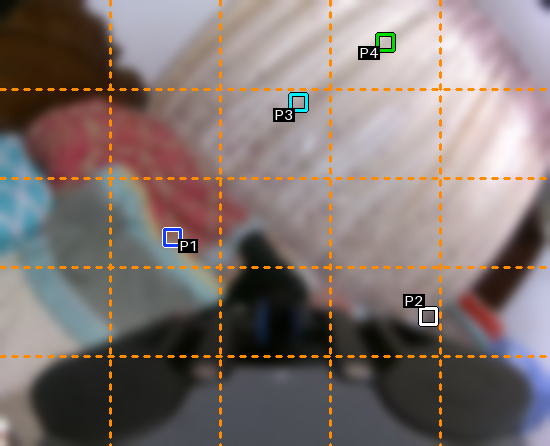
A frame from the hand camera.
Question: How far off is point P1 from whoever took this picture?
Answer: approximately 70.6 centimetres

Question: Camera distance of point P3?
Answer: approximately 111.0 centimetres

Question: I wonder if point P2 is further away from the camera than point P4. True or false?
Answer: true

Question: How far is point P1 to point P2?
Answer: approximately 150.3 centimetres

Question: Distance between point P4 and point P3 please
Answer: approximately 61.5 centimetres

